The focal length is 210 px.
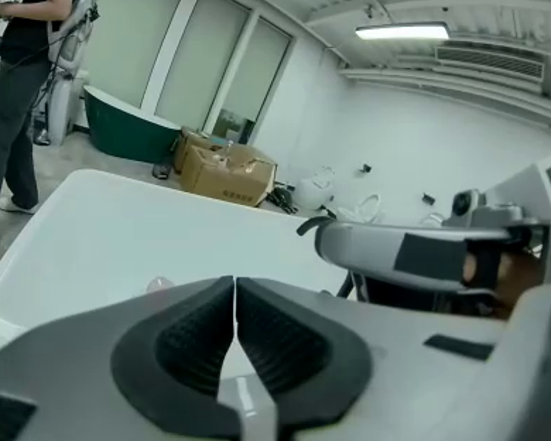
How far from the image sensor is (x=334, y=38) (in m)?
2.868

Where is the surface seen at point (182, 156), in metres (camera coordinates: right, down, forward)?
(-1.123, -0.764, 2.344)

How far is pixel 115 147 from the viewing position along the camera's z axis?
199.4 cm

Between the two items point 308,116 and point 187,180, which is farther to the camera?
point 308,116

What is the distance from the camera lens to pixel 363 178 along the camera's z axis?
11.949 ft

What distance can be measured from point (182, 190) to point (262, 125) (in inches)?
79.84

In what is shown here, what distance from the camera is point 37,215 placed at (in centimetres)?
35.7

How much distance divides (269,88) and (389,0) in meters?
2.278

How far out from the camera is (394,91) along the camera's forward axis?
320.7cm

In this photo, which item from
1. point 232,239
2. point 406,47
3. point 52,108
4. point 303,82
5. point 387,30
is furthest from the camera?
point 303,82

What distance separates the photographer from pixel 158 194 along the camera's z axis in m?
0.854

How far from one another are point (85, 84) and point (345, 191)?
4.516 m

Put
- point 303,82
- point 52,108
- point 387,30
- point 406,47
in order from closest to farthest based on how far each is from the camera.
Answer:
point 52,108 → point 387,30 → point 406,47 → point 303,82

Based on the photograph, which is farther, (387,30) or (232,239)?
(387,30)

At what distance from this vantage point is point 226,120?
10.603 ft

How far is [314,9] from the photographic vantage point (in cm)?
229.3

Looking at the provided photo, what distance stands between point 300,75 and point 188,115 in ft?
6.915

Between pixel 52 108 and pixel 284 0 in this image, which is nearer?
pixel 52 108

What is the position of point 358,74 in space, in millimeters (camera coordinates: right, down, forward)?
(1642, -2579, 3301)

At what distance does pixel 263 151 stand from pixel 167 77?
2.083 meters

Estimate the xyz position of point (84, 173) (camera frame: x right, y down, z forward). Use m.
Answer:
(-0.750, -0.153, 0.621)

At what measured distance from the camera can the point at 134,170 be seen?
207.3 cm

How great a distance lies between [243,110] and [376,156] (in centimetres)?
243.0
